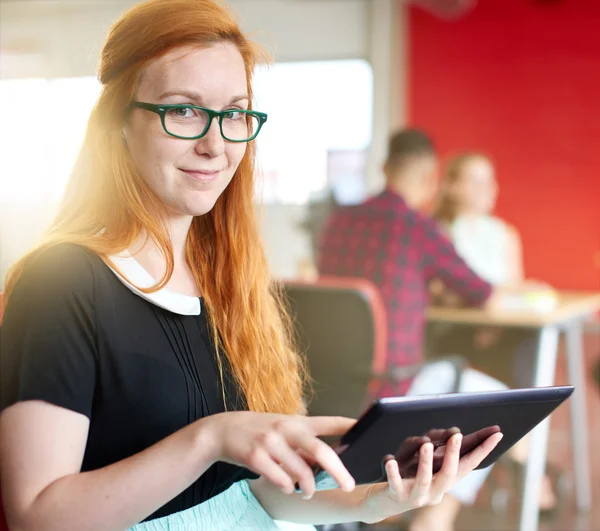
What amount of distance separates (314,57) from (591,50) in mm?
2090

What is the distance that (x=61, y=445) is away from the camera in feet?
2.68

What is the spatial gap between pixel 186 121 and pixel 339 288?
5.28ft

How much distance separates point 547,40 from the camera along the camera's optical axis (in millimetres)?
6023

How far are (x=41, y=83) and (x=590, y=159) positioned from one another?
532 centimetres

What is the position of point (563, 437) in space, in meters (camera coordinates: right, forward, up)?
(1.37, 4.24, -0.89)

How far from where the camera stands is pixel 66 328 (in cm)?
86

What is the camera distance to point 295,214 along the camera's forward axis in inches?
265

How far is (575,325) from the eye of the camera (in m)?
3.45

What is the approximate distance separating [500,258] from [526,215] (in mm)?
2266

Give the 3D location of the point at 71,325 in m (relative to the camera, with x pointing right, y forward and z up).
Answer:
(-0.24, 0.87, -0.06)

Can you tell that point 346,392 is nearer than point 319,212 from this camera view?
Yes

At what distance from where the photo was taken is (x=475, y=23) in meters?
6.26

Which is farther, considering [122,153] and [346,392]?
[346,392]

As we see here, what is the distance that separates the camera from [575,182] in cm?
604

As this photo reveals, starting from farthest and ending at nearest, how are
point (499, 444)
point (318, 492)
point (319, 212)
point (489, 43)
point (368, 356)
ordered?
1. point (489, 43)
2. point (319, 212)
3. point (368, 356)
4. point (318, 492)
5. point (499, 444)

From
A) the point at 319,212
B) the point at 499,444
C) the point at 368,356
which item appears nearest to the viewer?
the point at 499,444

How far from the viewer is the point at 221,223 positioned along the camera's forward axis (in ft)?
3.92

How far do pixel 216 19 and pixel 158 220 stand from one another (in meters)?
0.26

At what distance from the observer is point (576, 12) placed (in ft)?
19.4

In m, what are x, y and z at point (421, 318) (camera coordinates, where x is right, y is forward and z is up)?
(0.44, 2.94, -0.19)

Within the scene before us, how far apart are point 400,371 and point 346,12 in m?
4.56

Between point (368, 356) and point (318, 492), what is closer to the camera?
point (318, 492)
